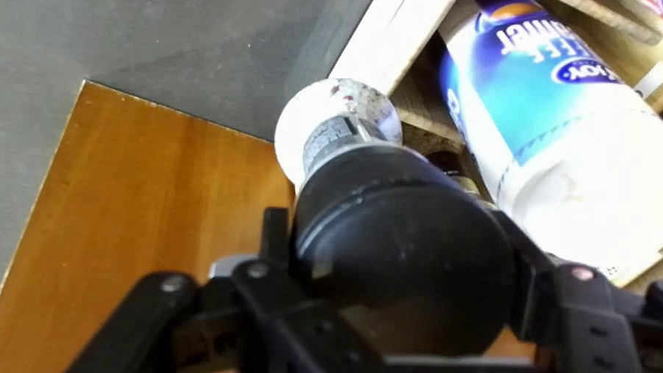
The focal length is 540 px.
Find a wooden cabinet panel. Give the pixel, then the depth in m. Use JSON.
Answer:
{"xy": [148, 206], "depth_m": 0.325}

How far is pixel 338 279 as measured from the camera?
5.15 inches

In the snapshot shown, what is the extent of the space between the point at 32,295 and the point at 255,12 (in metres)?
0.229

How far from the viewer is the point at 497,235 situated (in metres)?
0.135

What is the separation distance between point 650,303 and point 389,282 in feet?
0.184

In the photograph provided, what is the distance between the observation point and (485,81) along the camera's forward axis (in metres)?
0.278

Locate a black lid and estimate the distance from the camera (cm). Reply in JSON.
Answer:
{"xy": [398, 229], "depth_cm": 13.0}

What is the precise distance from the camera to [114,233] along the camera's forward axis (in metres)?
0.297

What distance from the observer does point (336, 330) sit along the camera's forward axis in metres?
0.094

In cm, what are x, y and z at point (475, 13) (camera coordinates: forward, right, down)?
(31.6, 8.1, -9.9)

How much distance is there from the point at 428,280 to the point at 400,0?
0.246 m

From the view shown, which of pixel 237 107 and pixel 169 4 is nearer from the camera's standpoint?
pixel 169 4

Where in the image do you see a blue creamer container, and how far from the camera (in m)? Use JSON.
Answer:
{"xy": [546, 80], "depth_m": 0.255}

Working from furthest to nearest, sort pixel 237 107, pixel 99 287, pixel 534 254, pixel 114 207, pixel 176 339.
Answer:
pixel 237 107, pixel 114 207, pixel 99 287, pixel 534 254, pixel 176 339

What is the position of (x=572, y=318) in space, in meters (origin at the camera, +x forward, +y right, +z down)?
(0.103, 0.044, 0.024)

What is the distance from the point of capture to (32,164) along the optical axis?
0.430m

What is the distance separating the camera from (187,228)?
1.077 feet

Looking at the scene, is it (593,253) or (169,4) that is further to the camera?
(169,4)

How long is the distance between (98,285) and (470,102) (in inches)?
8.38

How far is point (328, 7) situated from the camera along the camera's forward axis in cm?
37.3
